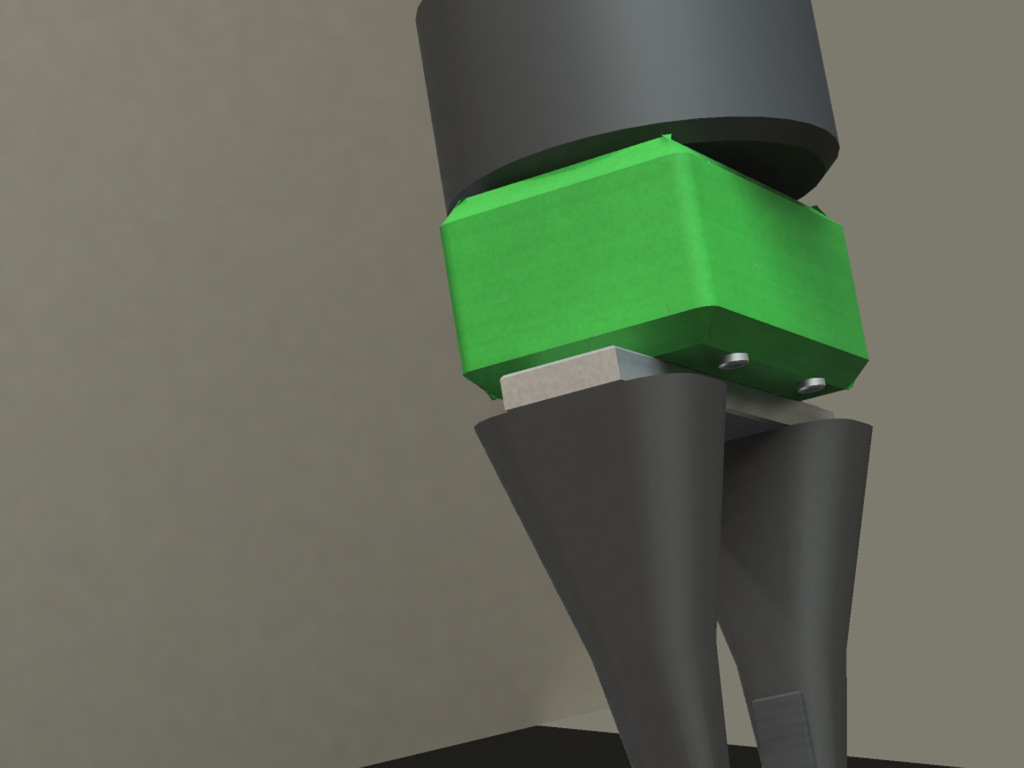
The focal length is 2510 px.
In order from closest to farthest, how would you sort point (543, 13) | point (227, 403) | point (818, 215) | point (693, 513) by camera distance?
point (693, 513)
point (543, 13)
point (818, 215)
point (227, 403)

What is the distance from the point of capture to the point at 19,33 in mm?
4217

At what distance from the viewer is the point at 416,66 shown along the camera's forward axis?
504.6 centimetres

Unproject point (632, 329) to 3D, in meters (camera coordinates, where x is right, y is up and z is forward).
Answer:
(0.019, 0.008, 0.390)

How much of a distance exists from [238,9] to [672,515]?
14.238 ft

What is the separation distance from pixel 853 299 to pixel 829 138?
0.037 metres

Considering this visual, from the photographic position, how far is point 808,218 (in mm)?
434

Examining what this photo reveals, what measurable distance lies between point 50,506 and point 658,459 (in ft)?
13.362

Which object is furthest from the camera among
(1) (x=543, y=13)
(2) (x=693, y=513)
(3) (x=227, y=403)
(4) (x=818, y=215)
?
(3) (x=227, y=403)

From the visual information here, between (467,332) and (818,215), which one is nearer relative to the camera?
(467,332)

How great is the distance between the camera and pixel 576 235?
15.59 inches

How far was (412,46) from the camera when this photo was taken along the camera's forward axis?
503.1 cm

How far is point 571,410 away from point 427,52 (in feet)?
0.263

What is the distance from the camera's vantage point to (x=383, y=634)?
201.30 inches

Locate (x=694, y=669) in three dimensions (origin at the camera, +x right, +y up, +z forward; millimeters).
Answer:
(28, -43, 382)

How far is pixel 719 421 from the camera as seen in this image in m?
0.389

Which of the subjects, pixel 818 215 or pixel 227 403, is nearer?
pixel 818 215

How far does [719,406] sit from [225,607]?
4403 millimetres

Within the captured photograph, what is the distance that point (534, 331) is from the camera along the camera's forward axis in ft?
1.305

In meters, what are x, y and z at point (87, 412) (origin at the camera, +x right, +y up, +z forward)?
(-0.745, -0.050, 4.412)

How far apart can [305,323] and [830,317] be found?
4.439 meters

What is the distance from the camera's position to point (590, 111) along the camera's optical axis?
40.1 centimetres
